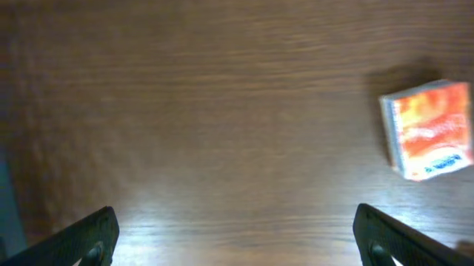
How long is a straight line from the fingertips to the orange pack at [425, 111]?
~18.6 centimeters
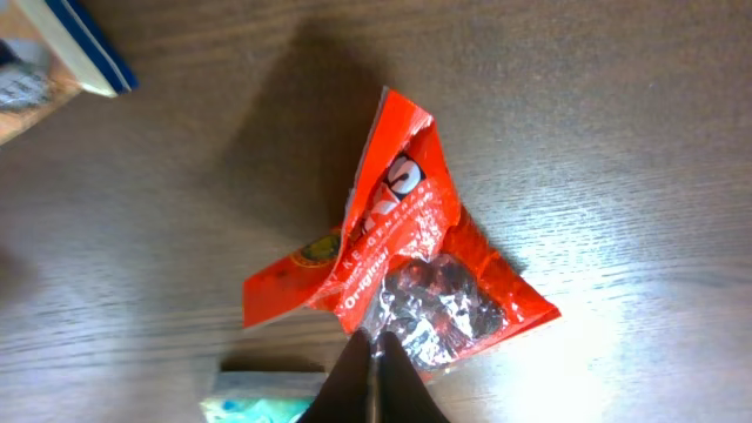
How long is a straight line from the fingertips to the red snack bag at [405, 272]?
~7.5 centimeters
